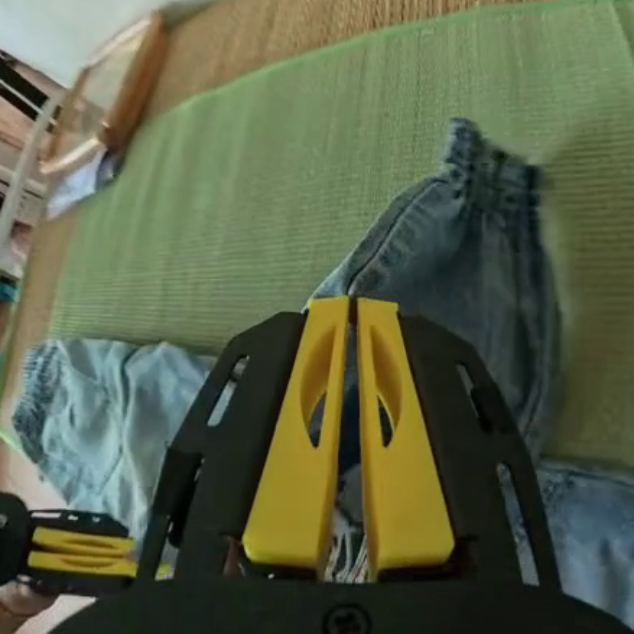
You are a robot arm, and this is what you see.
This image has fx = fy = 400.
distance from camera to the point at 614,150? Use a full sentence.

The point at 614,150 lies at roughly 28.3 cm from the camera.

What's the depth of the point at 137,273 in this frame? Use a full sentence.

From the viewpoint of this photo, the point at 137,273 is 61.8 cm away.

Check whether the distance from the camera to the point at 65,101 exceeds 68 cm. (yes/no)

yes

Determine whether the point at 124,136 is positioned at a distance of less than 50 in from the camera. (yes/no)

yes

